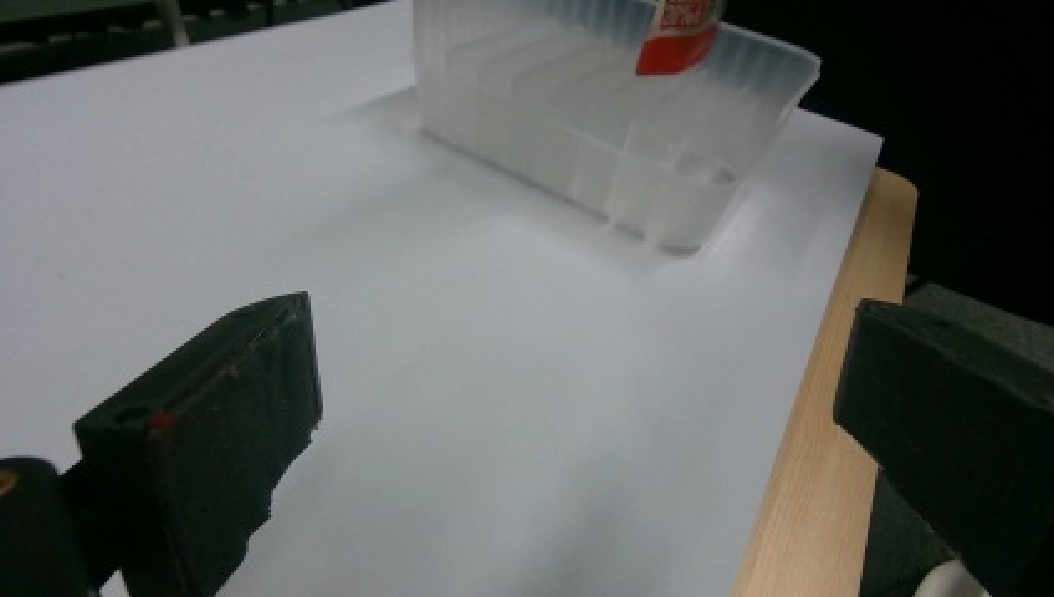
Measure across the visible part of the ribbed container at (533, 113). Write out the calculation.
Actual size ≈ 24.6 cm
Edge pixels: (415, 42), (757, 156)
Apparent size = √((757 − 415)² + (156 − 42)²) = 360 px
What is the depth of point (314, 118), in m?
0.374
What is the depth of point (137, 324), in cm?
22.6
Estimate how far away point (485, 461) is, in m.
0.204
